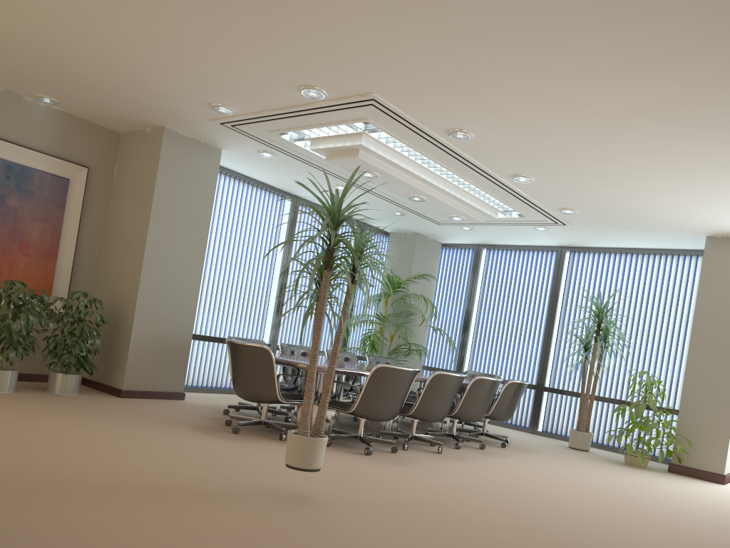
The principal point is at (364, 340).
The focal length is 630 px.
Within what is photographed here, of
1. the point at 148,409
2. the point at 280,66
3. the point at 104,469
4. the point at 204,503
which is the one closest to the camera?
the point at 204,503

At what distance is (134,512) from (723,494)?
20.6 ft

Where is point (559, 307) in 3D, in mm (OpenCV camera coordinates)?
(3128, -532, 10123)

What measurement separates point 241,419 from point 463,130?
3.42 m

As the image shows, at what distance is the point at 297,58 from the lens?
15.5 ft

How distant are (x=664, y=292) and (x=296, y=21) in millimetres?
7083

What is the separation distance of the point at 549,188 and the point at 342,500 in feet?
15.1

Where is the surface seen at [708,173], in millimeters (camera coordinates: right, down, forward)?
(3144, -1533, 5746)

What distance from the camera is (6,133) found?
21.6ft

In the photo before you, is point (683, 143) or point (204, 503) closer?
point (204, 503)

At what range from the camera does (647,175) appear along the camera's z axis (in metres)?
6.08

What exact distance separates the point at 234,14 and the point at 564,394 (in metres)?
7.54

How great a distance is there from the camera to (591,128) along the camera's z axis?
16.9 ft

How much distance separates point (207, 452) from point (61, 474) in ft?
4.42

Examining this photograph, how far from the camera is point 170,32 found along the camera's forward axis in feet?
15.1

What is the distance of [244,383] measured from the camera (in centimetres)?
584

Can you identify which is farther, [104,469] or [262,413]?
[262,413]

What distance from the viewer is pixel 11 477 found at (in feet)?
11.2

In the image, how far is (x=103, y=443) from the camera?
15.0ft

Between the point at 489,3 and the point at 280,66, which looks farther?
the point at 280,66

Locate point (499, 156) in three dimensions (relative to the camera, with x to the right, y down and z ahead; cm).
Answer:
(133, -182, 621)

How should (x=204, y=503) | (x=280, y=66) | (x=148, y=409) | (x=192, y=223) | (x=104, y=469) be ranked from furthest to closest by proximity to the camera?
1. (x=192, y=223)
2. (x=148, y=409)
3. (x=280, y=66)
4. (x=104, y=469)
5. (x=204, y=503)

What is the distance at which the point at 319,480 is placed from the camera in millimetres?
4470
